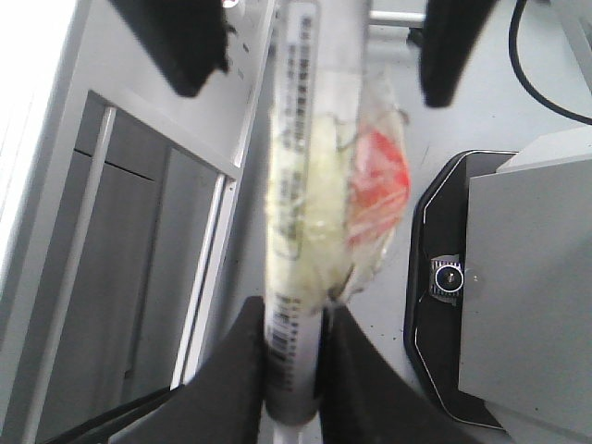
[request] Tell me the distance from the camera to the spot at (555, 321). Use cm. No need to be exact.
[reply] About 54 centimetres
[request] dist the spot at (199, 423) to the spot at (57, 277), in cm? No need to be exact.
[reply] About 34 centimetres
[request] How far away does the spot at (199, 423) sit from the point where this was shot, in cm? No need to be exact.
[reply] About 6 centimetres
